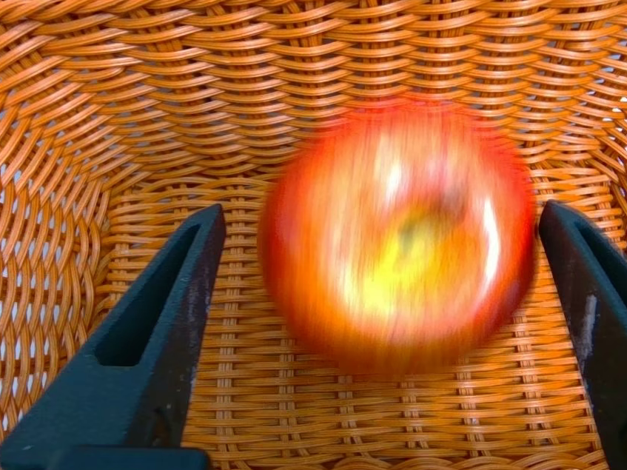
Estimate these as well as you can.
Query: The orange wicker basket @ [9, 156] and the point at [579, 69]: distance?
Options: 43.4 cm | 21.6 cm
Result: 21.6 cm
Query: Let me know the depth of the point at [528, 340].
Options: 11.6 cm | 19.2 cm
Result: 19.2 cm
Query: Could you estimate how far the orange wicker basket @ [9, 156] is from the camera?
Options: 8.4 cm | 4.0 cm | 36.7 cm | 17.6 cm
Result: 17.6 cm
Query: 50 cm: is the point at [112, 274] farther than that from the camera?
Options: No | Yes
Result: No
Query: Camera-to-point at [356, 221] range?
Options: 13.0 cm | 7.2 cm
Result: 13.0 cm
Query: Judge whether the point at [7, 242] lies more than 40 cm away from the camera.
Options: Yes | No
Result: No
